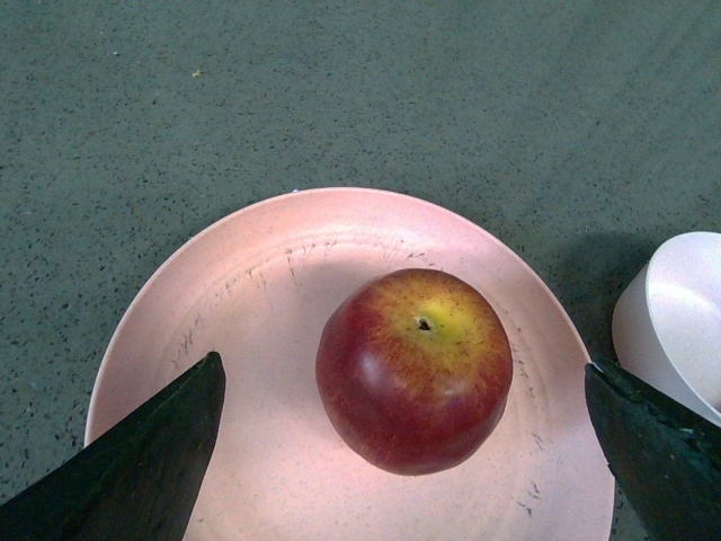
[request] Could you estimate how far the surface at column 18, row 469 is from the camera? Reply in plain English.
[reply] About 18 cm.
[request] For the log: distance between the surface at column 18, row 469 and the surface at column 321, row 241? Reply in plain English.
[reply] roughly 17 cm
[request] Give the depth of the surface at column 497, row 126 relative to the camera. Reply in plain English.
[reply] About 34 cm from the camera.
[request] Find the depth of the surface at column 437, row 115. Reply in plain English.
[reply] Roughly 34 cm.
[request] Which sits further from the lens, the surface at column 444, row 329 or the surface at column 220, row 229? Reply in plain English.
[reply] My answer is the surface at column 220, row 229.
